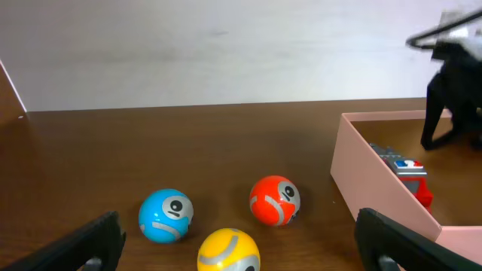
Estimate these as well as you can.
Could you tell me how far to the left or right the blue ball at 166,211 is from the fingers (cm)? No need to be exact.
Left: 8 cm.

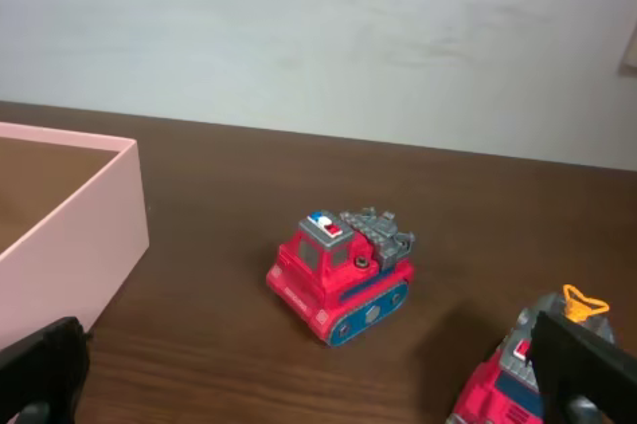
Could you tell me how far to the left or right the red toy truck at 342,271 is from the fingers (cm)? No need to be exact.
Right: 3 cm.

